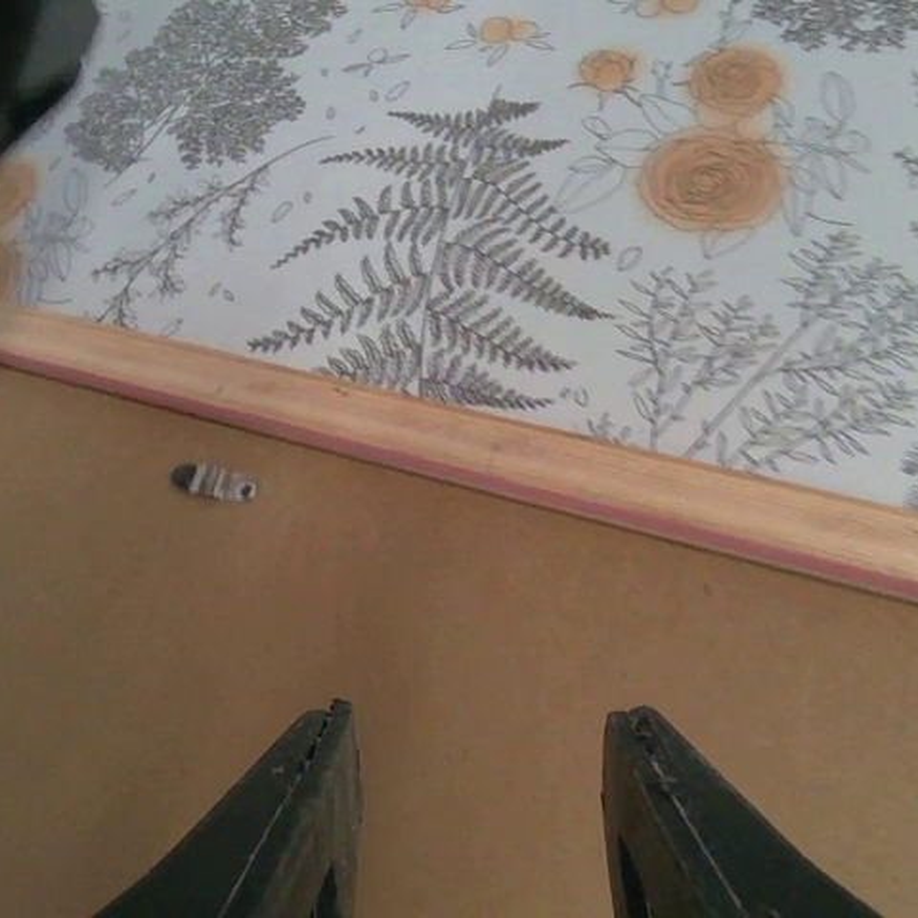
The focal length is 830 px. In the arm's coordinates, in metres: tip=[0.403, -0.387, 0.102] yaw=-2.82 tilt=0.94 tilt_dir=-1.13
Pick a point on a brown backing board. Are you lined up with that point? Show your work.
Brown backing board: pixel (62, 632)
Going straight down, the gripper lands at: (542, 817)
Gap right in the image ≈ -0.113 m
Gap up in the image ≈ 0.042 m
Image right, in the arm's axes = (cos(yaw), sin(yaw)) = (cos(-2.82), sin(-2.82)) = (-0.949, -0.316)
Image up, in the arm's axes = (-sin(yaw), cos(yaw)) = (0.316, -0.949)
Move = gap right × image right + gap up × image up = -0.113 × (-0.949, -0.316) + 0.042 × (0.316, -0.949) = (0.121, -0.004) m
New position = tip + move = (0.403, -0.387) + (0.121, -0.004) = (0.524, -0.391) m
Length of the move = √(0.121² + (-0.004)²) = 0.121 m
Lined up (within 0.02 m)? 0.121 ≥ 0.02, so no
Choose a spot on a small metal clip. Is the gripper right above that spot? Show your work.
Small metal clip: pixel (203, 479)
Going straight down, the gripper lands at: (542, 817)
Gap right in the image ≈ -0.082 m
Gap up in the image ≈ 0.080 m
Image right, in the arm's axes = (cos(yaw), sin(yaw)) = (cos(-2.82), sin(-2.82)) = (-0.949, -0.316)
Image up, in the arm's axes = (-sin(yaw), cos(yaw)) = (0.316, -0.949)
Move = gap right × image right + gap up × image up = -0.082 × (-0.949, -0.316) + 0.080 × (0.316, -0.949) = (0.103, -0.050) m
New position = tip + move = (0.403, -0.387) + (0.103, -0.050) = (0.506, -0.437) m
Length of the move = √(0.103² + (-0.050)²) = 0.114 m
Lined up (within 0.02 m)? 0.114 ≥ 0.02, so no
